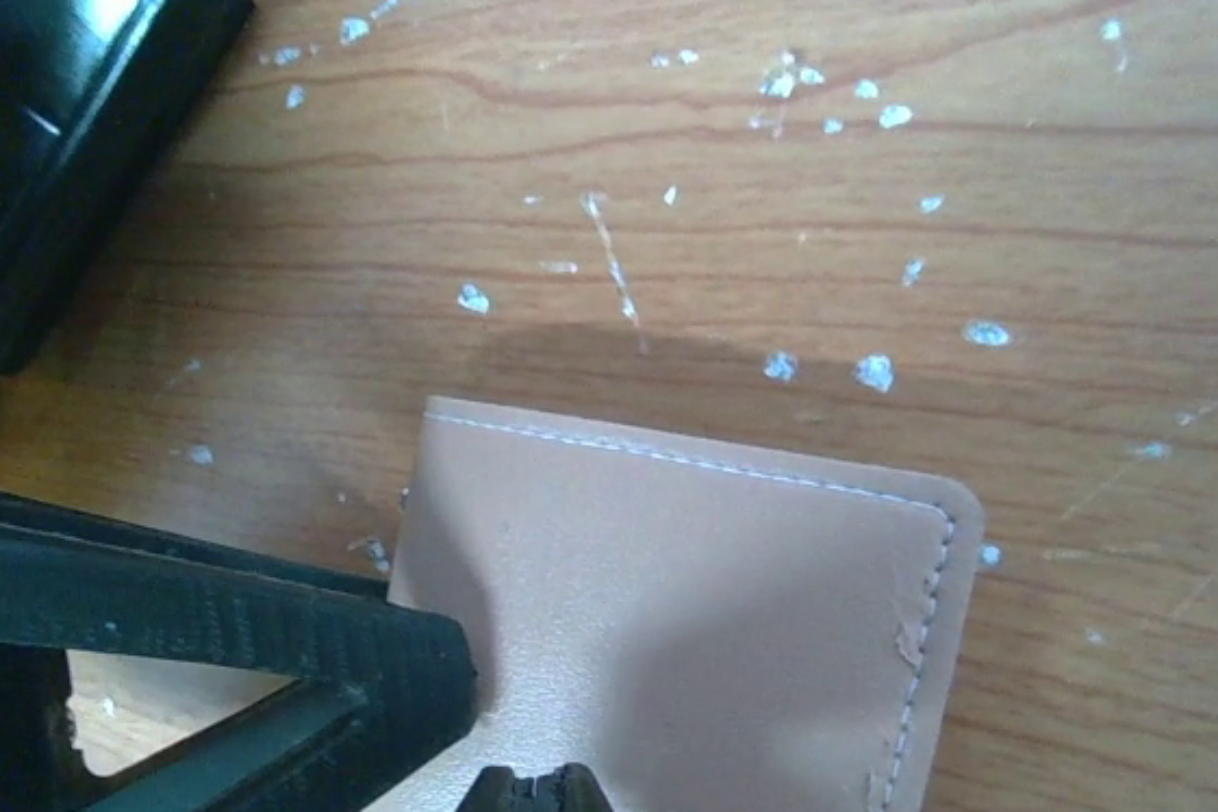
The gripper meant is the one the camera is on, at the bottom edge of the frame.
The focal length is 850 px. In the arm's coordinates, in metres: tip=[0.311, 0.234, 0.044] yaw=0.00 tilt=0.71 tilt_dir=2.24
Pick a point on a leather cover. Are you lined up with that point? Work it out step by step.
Leather cover: pixel (719, 624)
Spot straight below the gripper: (591, 774)
Error right in the picture ~ 0.016 m
Error up in the picture ~ 0.019 m
Picture right, in the arm's axes = (cos(yaw), sin(yaw)) = (cos(0.00), sin(0.00)) = (1.000, 0.000)
Picture up, in the arm's axes = (-sin(yaw), cos(yaw)) = (0.000, 1.000)
Move = error right * picture right + error up * picture up = 0.016 * (1.000, 0.000) + 0.019 * (0.000, 1.000) = (0.016, 0.019) m
New position = tip + move = (0.311, 0.234) + (0.016, 0.019) = (0.327, 0.253) m
Distance to move = sqrt(0.016**2 + 0.019**2) = 0.025 m
Lined up (within 0.02 m)? 0.025 >= 0.02, so no
